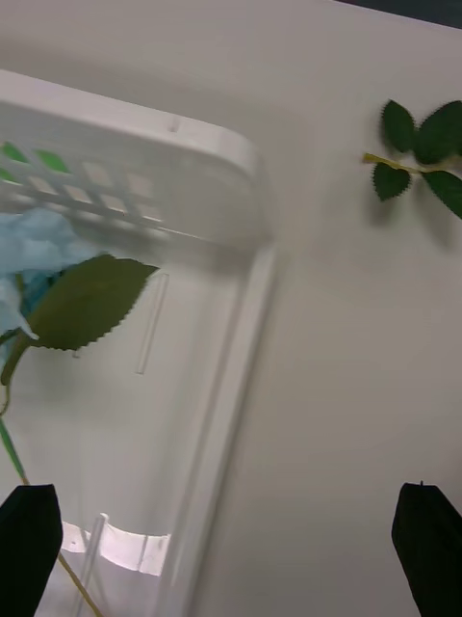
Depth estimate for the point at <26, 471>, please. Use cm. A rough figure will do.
27 cm
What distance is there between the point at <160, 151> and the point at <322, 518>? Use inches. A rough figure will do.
11 in
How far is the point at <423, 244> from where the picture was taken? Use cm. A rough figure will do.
29 cm
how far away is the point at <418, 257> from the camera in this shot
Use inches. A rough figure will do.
11 in
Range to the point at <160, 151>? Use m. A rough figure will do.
0.18 m
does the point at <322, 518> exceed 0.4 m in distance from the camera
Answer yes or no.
No
